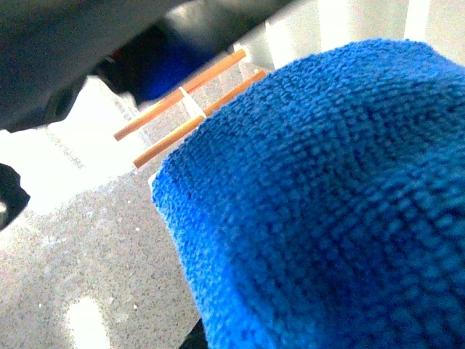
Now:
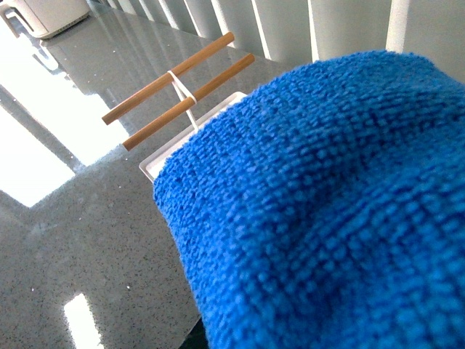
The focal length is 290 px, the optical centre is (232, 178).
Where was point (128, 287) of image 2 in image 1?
[135, 307]
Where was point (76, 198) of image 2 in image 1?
[85, 211]
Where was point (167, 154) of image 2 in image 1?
hidden
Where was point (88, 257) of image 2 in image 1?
[95, 274]
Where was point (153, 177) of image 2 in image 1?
hidden
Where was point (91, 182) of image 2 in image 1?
[100, 195]
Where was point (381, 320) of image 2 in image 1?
on the gripper
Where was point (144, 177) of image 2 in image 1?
hidden
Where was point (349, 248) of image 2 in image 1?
on the gripper
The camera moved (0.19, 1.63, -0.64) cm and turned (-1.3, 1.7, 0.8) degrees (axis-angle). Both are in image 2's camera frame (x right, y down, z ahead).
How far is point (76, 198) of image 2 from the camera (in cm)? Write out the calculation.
Same point in image 1: (85, 211)
Lens distortion: small
Without the rotation = (85, 211) rotated by (1.3, -1.7, -0.8) degrees = (75, 207)
Disparity in y = 207 − 198 = 9 px, too small to triangulate
Estimated depth ≈ 52.9 cm
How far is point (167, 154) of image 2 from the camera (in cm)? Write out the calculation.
Same point in image 1: hidden, so can't triangulate
Estimated depth ≈ 53.1 cm
